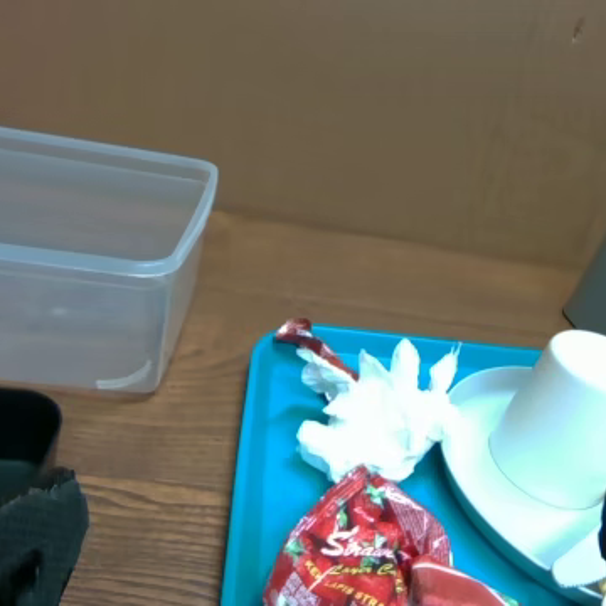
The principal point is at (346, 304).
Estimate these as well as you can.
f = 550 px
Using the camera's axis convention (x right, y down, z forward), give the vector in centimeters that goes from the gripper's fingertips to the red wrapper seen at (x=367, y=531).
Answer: (1.2, 7.4, 16.5)
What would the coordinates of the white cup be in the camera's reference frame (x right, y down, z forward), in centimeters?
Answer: (12.1, 6.8, 29.9)
